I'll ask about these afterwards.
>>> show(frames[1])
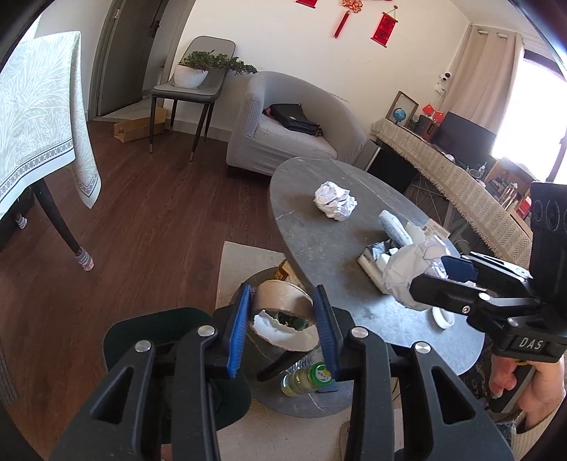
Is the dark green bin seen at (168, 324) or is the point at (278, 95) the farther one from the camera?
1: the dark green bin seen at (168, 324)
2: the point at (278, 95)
2
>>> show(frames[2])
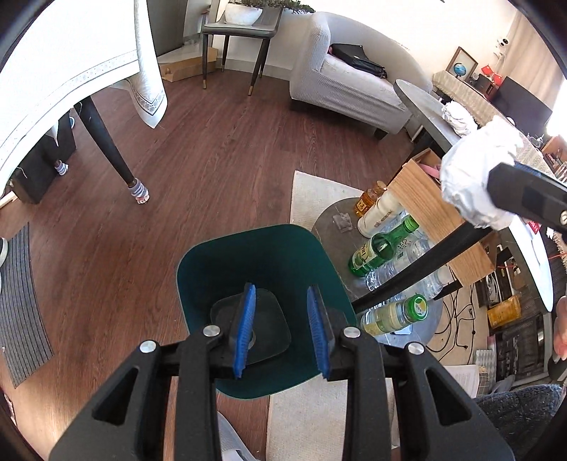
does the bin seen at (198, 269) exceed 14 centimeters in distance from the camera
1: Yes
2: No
1
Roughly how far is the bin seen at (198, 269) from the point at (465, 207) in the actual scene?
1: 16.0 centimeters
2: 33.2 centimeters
2
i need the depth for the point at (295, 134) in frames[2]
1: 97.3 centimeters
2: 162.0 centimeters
1
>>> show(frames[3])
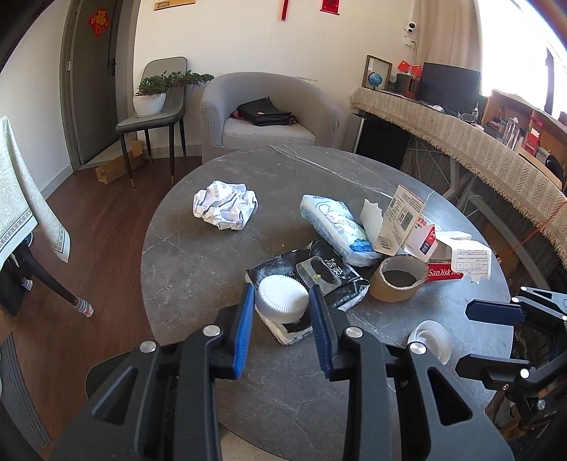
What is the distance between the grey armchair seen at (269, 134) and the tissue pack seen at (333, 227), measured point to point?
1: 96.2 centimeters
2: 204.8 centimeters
1
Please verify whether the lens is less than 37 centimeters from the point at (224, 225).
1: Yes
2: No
1
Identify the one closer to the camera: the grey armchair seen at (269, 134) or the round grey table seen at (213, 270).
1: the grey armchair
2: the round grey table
2
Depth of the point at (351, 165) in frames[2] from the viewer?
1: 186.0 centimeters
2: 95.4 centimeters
2
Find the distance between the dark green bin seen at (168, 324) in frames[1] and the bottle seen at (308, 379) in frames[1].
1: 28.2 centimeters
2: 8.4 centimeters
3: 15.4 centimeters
1
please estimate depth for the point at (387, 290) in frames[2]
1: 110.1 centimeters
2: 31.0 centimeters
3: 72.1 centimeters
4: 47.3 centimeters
2
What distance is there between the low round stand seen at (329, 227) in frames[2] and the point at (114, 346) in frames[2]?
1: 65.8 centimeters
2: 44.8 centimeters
1
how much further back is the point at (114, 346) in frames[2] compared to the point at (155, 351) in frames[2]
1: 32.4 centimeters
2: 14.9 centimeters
1
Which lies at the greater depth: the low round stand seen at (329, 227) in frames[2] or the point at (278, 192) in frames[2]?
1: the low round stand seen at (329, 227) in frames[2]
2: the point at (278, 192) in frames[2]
2
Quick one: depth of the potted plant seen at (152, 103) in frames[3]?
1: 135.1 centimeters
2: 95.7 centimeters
2
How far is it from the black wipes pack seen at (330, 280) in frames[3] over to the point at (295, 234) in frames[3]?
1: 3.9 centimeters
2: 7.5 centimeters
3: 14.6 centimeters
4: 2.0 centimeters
2
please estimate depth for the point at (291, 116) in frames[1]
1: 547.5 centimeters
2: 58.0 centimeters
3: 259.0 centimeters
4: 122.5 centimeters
4
